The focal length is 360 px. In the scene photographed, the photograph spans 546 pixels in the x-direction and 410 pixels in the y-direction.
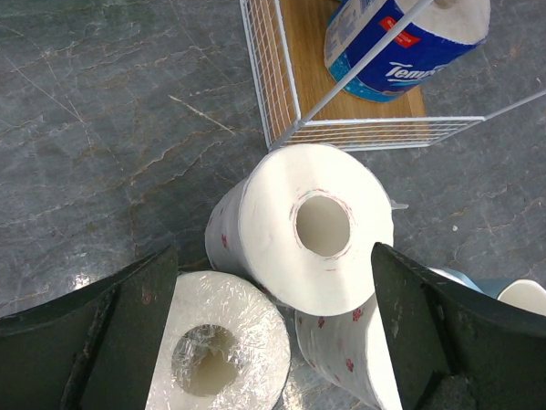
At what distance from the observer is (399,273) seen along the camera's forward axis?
0.363ft

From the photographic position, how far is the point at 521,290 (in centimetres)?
28.8

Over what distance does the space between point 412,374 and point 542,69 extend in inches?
23.59

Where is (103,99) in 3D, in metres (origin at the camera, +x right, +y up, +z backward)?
(-0.144, 0.090, -0.304)

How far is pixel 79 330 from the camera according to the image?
7.9cm

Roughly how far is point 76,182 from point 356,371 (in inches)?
10.00

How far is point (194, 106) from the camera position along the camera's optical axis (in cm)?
32.9

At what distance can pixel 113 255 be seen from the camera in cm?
28.7

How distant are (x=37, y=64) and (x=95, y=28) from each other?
2.25 inches

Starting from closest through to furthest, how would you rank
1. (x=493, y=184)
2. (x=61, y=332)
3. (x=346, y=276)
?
(x=61, y=332)
(x=346, y=276)
(x=493, y=184)

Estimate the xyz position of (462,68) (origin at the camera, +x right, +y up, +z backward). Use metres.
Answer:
(0.246, 0.177, -0.457)

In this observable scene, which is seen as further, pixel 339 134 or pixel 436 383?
pixel 339 134

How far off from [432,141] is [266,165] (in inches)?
10.89

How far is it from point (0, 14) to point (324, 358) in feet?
1.234

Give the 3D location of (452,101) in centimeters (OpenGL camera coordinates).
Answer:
(22.5, 12.9, -44.1)

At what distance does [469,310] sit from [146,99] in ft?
1.011

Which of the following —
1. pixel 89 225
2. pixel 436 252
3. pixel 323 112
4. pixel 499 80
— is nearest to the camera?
pixel 89 225

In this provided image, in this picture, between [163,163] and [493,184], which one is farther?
[493,184]

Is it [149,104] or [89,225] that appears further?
[149,104]

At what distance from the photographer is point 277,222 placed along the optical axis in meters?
0.214

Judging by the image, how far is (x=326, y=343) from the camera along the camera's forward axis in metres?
0.269

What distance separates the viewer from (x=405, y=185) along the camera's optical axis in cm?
39.5

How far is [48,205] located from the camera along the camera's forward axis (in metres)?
0.277
